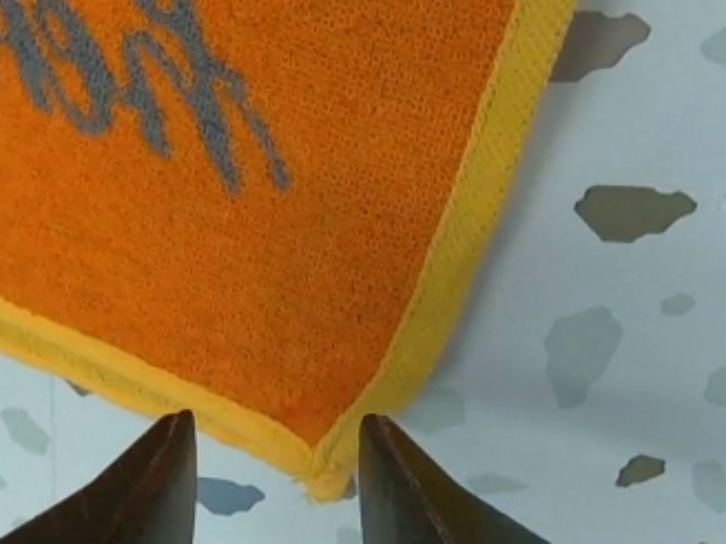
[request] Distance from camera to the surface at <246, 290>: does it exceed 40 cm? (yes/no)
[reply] no
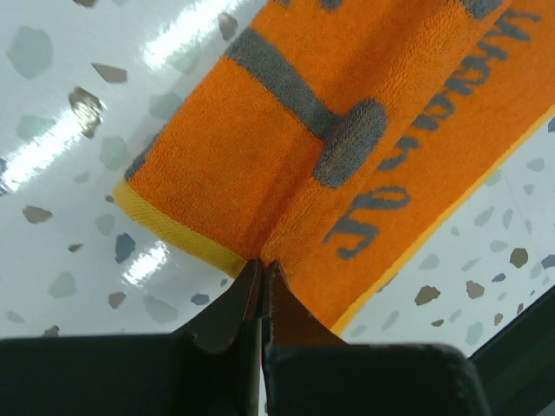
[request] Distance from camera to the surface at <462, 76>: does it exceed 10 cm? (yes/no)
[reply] yes
